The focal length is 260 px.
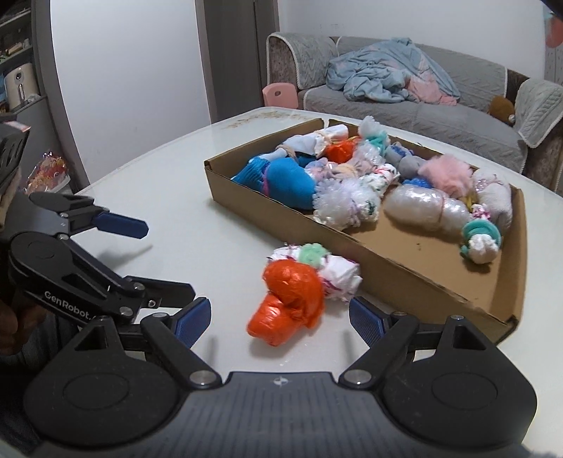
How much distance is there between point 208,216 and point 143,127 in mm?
1117

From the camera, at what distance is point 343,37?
1.278 meters

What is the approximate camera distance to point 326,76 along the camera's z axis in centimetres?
123.6

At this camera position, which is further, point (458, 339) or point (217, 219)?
point (217, 219)

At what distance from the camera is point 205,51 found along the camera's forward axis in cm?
112.6

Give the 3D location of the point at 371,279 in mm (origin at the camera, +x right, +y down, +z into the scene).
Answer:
(64, 24, 171)

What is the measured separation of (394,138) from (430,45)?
4.817ft

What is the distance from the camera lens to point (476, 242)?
0.173 meters

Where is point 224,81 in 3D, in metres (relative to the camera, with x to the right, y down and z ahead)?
(-0.384, -1.189, 1.631)

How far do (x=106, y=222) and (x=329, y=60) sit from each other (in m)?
1.548

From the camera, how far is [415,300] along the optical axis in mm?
150

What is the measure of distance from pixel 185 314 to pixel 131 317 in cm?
3.1

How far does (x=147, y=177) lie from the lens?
38.7cm

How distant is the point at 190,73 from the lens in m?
1.129

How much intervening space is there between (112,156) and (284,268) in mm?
1237

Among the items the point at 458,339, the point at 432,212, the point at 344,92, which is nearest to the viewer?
the point at 458,339

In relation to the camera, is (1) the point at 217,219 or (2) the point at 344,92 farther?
(2) the point at 344,92

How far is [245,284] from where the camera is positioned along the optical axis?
20.7 centimetres

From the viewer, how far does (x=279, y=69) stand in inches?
45.21

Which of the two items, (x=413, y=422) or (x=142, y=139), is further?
(x=142, y=139)

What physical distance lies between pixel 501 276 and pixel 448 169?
0.120 meters

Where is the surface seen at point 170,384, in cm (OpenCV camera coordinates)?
(-2.5, 3.3, 5.2)

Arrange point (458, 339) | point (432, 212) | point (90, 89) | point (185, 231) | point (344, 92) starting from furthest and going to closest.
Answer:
point (344, 92), point (90, 89), point (185, 231), point (432, 212), point (458, 339)
